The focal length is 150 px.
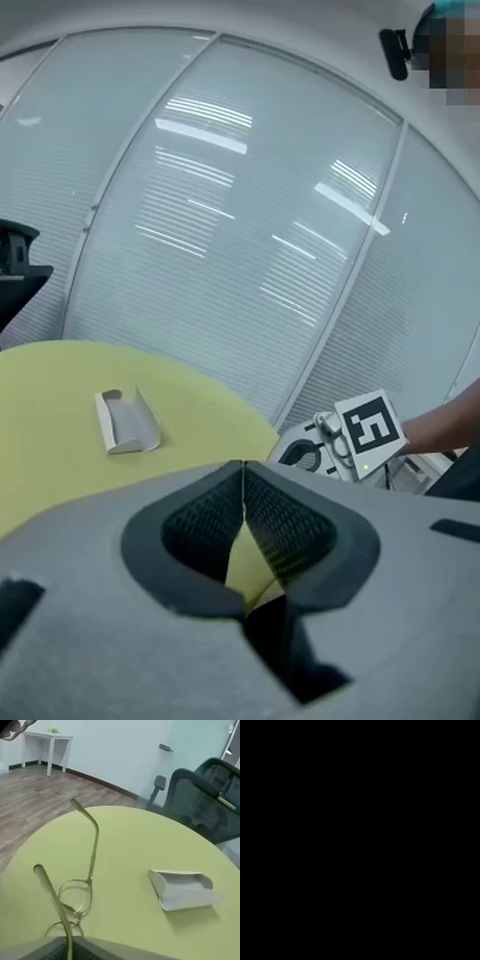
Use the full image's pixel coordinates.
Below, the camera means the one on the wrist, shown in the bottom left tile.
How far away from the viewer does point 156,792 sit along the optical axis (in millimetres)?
1216

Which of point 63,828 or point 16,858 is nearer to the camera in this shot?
point 16,858

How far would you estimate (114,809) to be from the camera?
0.516 m

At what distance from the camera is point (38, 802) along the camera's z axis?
1692 mm

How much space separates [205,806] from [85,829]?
0.679 meters

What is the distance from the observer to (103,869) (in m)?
0.291

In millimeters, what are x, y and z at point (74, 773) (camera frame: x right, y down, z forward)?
(-833, -1324, 2819)

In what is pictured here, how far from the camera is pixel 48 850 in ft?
0.886

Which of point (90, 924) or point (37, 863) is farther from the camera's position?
point (37, 863)

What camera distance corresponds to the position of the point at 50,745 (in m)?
2.152

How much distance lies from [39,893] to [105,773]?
9.208ft

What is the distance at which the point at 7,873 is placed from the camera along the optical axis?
0.194 meters

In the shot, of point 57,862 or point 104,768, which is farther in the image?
point 104,768

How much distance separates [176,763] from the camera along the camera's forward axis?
234.9cm

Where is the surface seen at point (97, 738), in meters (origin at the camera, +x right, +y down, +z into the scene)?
(-0.288, -1.754, 2.428)

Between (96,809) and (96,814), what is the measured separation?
3.1 centimetres

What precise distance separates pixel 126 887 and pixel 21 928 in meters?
0.192

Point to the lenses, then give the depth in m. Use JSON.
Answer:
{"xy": [72, 900], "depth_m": 0.214}
